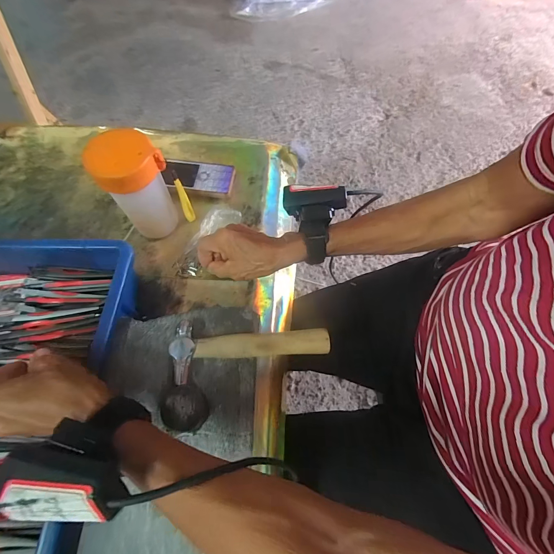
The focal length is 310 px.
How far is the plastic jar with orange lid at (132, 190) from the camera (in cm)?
38.3
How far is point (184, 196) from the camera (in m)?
0.40
